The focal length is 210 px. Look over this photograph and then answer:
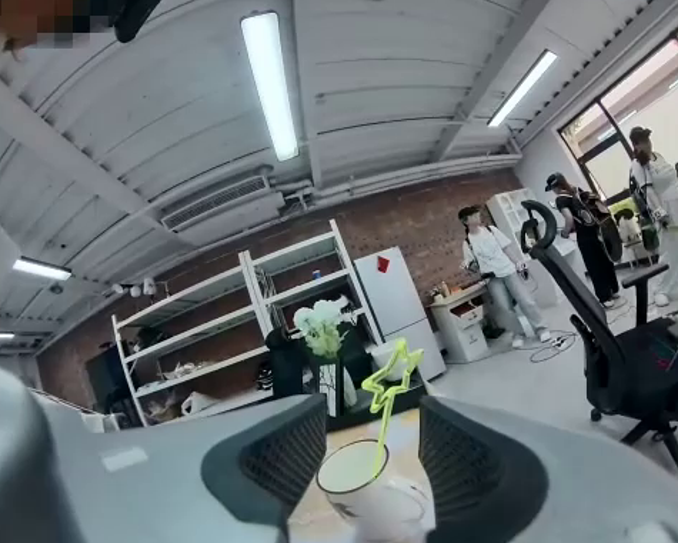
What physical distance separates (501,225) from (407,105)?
2227mm

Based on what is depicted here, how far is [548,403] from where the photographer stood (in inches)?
31.37

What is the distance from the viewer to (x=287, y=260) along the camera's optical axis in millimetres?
2501

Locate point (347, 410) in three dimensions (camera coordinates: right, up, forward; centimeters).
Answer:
(1.1, -31.6, 43.3)

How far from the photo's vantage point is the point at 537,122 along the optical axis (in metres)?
2.289

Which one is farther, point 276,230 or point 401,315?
point 276,230

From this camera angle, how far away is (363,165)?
9.525ft

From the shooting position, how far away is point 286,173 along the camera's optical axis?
257.6 cm

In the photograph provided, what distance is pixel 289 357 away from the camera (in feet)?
5.209

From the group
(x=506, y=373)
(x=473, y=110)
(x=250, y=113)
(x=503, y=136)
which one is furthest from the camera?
(x=503, y=136)

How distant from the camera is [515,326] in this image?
6.177 feet

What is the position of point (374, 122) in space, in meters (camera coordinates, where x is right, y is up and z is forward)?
(0.347, 1.693, 2.178)

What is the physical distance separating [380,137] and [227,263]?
2516mm

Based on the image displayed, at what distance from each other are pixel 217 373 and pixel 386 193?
10.914 feet

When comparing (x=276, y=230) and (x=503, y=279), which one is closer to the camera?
(x=503, y=279)

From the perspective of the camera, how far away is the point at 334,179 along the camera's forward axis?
119.40 inches

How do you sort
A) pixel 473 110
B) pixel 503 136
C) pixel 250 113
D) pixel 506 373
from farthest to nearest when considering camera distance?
pixel 503 136 → pixel 473 110 → pixel 250 113 → pixel 506 373

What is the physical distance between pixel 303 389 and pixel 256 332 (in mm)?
1378

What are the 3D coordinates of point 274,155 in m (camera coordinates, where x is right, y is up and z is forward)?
(-0.715, 1.253, 2.214)

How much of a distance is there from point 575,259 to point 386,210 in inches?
122.57

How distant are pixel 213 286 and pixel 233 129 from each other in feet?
5.243

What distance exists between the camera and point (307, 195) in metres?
2.721

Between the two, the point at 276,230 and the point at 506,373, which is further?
the point at 276,230
